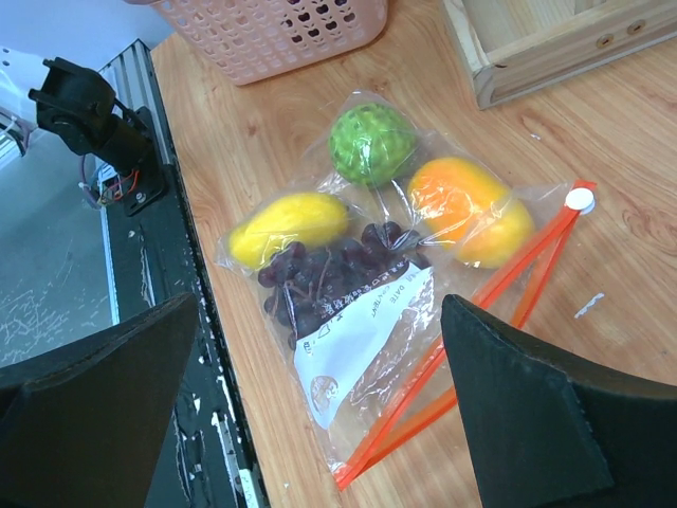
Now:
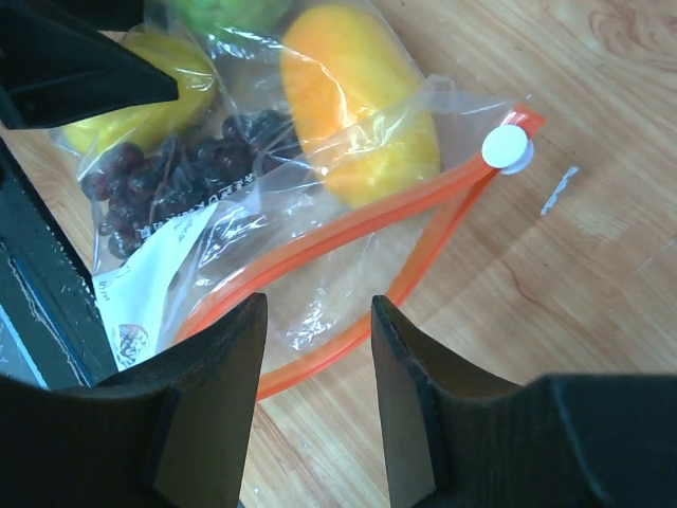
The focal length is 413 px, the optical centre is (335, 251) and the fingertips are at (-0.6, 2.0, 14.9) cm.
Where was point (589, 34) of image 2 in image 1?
[621, 221]
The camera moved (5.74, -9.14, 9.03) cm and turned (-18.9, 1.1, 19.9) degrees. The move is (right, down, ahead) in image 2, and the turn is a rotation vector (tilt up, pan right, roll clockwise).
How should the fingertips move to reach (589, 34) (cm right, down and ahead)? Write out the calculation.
Match in image 1: (621, 221)
Lens distortion: small
Corrected for the turn = (621, 221) rotated by (18.9, -1.1, -19.9) degrees = (589, -31)
Shift in y = -31 − 34 = -65 px
Pixels from centre = -31 − 251 = -282 px
Depth = (focal length × move down − pixels from centre × move ahead) / shift = (413 × (-9.14) − (-282) × 9.03) / (-65) = (-3774.82 − (-2546.46)) / (-65) = -1228.36 / (-65) = 18.9 cm
Right of the camera ≈ 11.8 cm
Down from the camera ≈ -10.1 cm
From the fingertips = (right, down, depth) − fingertips = (11.8, -10.1, 18.9) − (-0.6, 2.0, 14.9) = (12.4, -12.1, 4.0) cm
Would closing now pinch that exact spot? no
